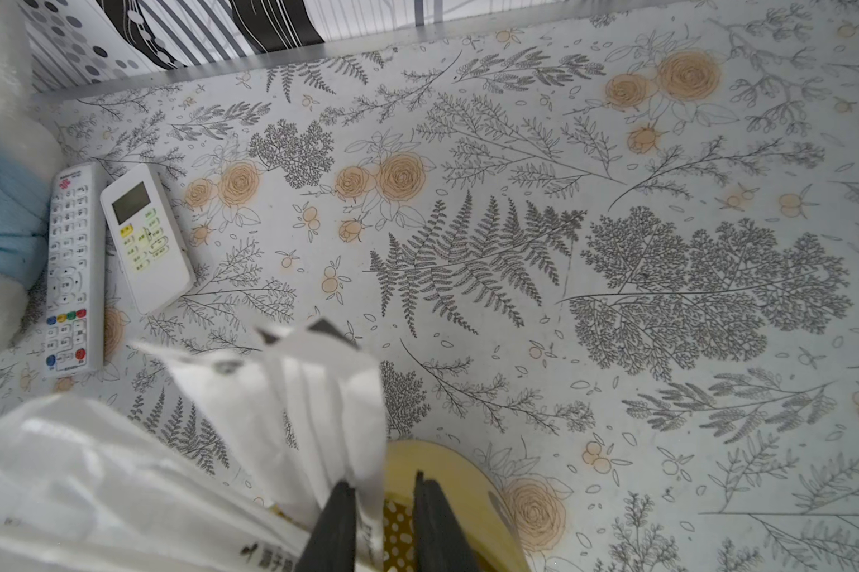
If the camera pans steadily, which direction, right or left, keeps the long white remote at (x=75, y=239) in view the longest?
left
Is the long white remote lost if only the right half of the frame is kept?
yes
